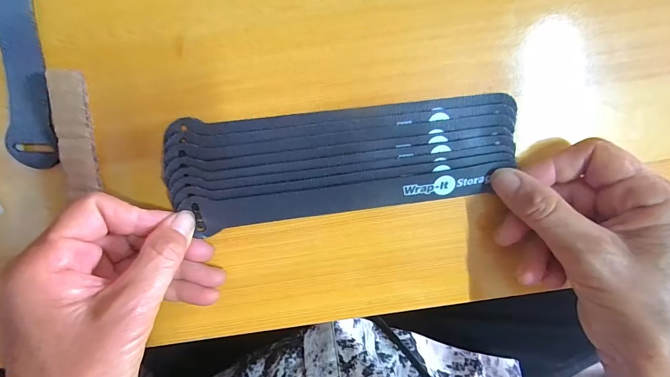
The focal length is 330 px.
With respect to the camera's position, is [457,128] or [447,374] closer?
[457,128]

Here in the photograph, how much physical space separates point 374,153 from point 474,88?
0.07m

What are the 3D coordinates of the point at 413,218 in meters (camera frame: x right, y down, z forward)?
(0.049, 0.018, 0.202)

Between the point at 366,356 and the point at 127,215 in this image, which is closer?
the point at 127,215

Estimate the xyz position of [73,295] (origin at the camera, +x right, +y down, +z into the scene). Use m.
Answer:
(-0.117, 0.048, 0.146)

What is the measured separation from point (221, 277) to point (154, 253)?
0.04 meters

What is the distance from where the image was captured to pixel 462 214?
0.20 m

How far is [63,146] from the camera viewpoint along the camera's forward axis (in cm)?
19.1

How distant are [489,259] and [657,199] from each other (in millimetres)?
86

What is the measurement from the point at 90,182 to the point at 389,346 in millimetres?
242

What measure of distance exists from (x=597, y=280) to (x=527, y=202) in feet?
0.15

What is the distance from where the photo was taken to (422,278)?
0.21 m

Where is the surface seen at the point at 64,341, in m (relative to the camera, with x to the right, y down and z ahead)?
(-0.113, 0.064, 0.137)

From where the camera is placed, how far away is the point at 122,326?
0.15 meters

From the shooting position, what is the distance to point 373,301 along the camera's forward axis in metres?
0.21

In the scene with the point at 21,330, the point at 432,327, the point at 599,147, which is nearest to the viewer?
the point at 21,330

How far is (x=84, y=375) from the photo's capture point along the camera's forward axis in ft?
0.44

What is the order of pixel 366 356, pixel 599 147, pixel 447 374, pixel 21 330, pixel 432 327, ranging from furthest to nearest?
pixel 432 327, pixel 447 374, pixel 366 356, pixel 599 147, pixel 21 330

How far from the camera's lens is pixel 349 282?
0.684ft

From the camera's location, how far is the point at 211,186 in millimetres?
192

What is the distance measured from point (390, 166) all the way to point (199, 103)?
0.383 ft

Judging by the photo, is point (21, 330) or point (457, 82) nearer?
point (21, 330)

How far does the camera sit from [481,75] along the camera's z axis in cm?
18.6
